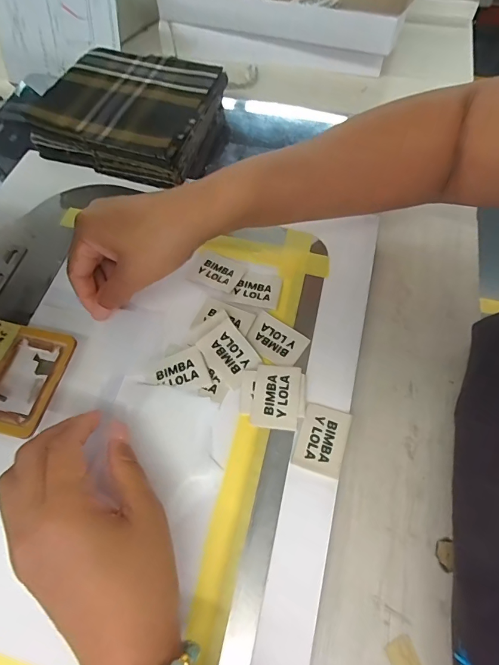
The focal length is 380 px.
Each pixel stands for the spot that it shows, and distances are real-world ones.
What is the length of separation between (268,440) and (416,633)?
0.149 metres

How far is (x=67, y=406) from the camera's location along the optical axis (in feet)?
0.963

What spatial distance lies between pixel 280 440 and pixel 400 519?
0.100 metres

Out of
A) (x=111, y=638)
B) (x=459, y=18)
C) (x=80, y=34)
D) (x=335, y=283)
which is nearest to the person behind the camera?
(x=111, y=638)

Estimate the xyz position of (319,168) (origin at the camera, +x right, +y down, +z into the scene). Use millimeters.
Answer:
(52, -121, 281)

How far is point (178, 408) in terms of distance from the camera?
0.285 metres

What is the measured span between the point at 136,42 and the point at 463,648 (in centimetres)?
77.6

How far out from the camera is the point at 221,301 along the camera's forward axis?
1.077ft

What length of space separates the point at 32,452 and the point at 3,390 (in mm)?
106

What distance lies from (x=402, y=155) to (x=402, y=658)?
13.28 inches

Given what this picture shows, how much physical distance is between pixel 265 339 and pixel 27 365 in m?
0.197

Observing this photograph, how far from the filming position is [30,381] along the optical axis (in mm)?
306

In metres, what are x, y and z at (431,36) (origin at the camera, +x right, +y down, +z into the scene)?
(0.271, -0.441, 0.564)

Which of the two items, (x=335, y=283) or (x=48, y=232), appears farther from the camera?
(x=48, y=232)

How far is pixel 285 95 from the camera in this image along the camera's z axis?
1.671 feet

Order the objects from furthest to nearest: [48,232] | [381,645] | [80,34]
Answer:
1. [80,34]
2. [48,232]
3. [381,645]

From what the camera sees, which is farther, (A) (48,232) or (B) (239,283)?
(A) (48,232)

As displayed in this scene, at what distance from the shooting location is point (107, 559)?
19.0 centimetres

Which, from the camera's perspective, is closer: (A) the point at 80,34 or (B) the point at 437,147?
(B) the point at 437,147

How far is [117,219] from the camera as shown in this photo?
26.0 centimetres

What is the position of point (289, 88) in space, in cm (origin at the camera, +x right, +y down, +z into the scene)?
(5.2, -32.2, 50.0)

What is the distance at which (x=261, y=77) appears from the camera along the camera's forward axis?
504mm

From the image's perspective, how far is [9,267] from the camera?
0.322 m
